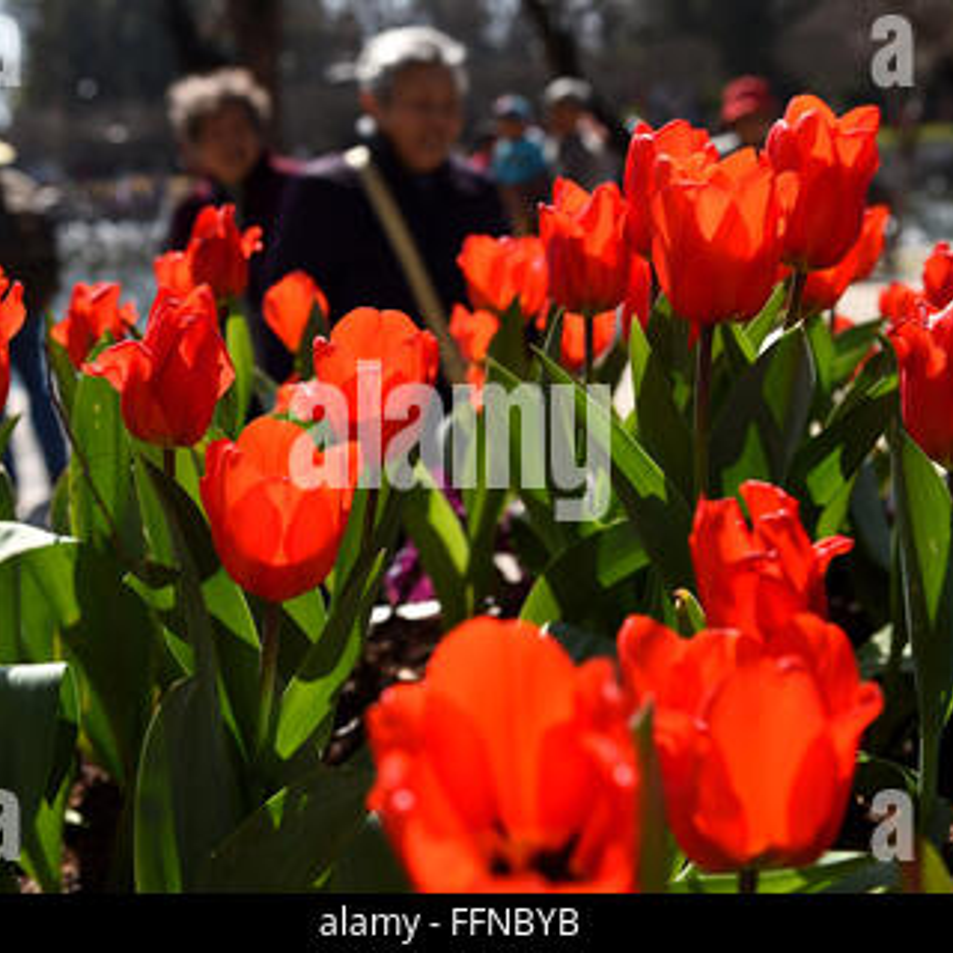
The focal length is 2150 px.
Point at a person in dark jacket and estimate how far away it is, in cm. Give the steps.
Pixel: (409, 174)
Edge pixels: (340, 317), (445, 37)
Size in the image = √((445 − 340)² + (317 − 37)²) = 299 px
Actual size ≈ 53.0 cm
Depth = focal length × actual size / size in the image = 2150 × 53.0 / 299 = 381.1 cm
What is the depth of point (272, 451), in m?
1.801
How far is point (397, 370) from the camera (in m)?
1.957
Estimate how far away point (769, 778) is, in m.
1.534
